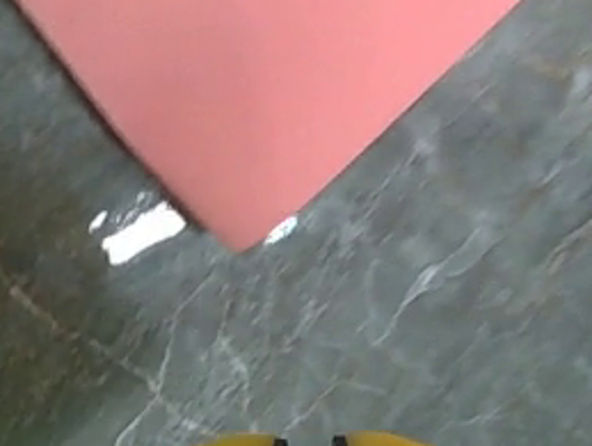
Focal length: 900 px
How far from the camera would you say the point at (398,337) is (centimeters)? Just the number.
13.5
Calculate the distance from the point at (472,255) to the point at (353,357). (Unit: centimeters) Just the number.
2.6
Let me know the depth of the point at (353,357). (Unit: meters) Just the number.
0.130
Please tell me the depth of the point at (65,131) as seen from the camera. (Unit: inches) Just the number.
3.7
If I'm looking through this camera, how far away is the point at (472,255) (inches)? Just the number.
5.5
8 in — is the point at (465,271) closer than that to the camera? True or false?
true
